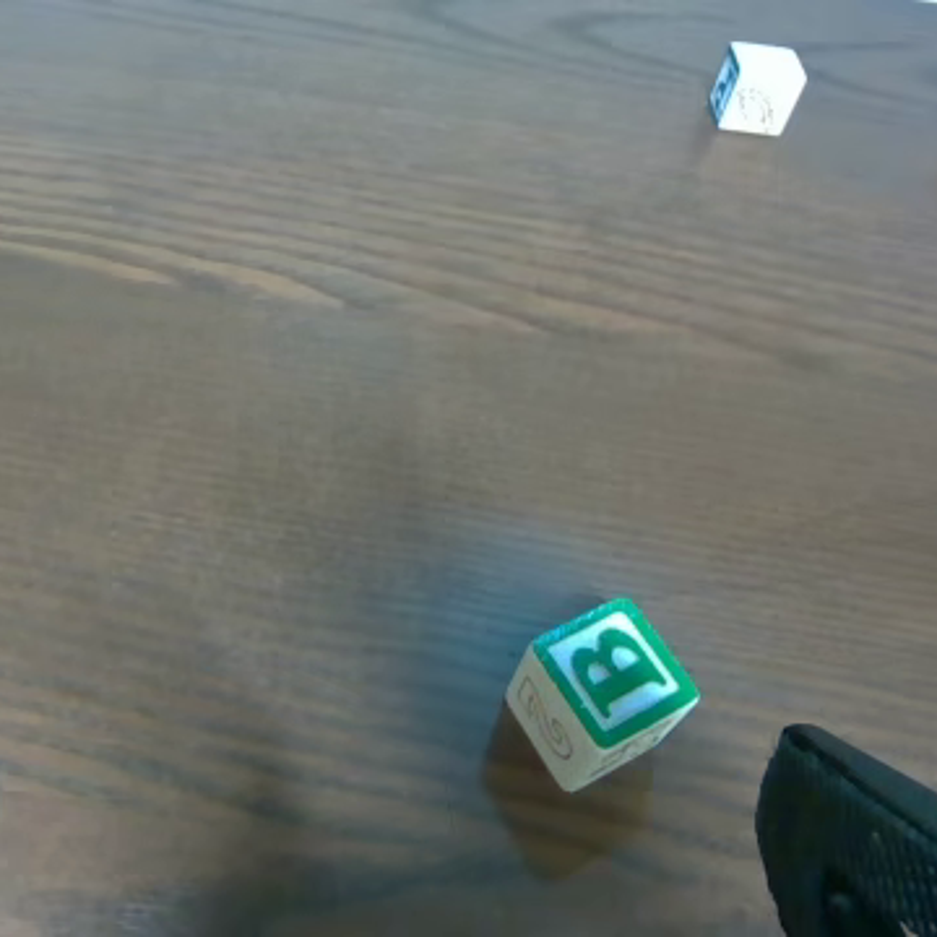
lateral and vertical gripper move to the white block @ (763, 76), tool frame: 18 cm right, 6 cm up
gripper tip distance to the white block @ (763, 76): 40 cm
